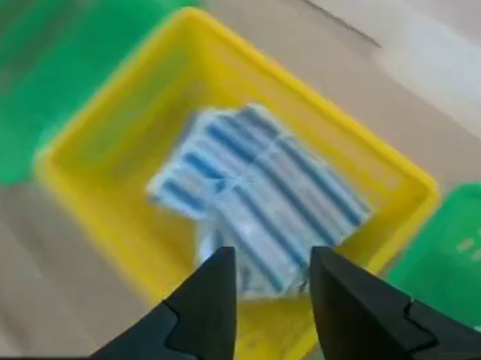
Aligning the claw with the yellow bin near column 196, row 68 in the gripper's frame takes 37 millimetres to the left and 40 millimetres up.
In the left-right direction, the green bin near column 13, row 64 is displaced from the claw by 163 millimetres to the left.
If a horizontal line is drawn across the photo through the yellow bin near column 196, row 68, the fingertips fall below it.
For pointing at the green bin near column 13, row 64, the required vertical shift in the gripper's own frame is up.
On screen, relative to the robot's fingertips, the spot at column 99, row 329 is lower.
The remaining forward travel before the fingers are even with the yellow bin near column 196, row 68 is 152 millimetres.
